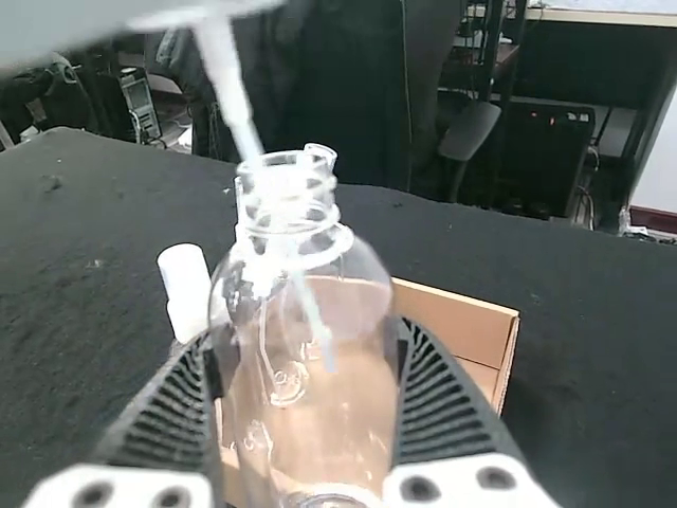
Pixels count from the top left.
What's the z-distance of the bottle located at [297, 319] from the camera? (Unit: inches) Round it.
4 inches
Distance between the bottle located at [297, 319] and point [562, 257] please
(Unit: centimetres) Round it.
34 centimetres
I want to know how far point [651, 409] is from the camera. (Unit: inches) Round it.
11 inches
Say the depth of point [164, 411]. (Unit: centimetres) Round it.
9 centimetres
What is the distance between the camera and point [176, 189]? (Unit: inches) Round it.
20 inches
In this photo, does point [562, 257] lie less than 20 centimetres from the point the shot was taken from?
No
